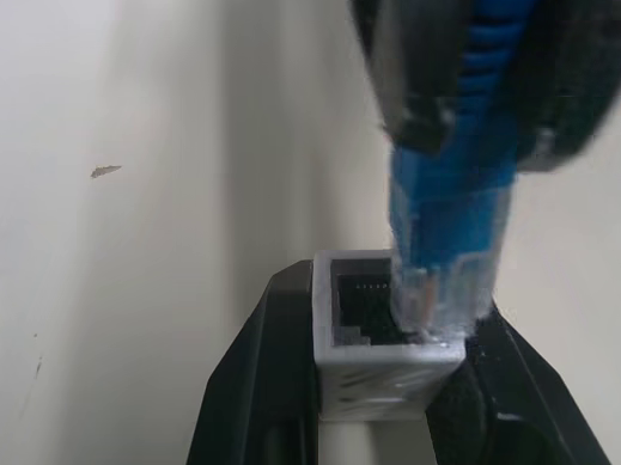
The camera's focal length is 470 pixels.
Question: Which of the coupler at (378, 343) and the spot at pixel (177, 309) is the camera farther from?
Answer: The spot at pixel (177, 309)

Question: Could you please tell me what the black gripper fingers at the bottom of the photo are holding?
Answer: A white, square-ended coupler

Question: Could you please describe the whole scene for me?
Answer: A blue cable with a clear plastic plug is held by dark gripper fingers at the top, right by the opening of a white coupler. The coupler is held between black fingers at the bottom. Behind them is a plain, pale surface with a few small dark marks.

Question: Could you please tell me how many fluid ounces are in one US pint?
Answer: There are 16 US fluid ounces in one US pint.

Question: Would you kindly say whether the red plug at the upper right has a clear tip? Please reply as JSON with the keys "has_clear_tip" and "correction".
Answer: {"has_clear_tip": true, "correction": "The plug is blue, not red."}

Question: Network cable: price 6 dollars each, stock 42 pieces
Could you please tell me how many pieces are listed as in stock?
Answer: 42 pieces

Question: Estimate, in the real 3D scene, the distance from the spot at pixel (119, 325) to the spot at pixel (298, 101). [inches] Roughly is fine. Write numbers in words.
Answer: Three inches

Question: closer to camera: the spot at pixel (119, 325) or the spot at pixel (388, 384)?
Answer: The spot at pixel (388, 384)

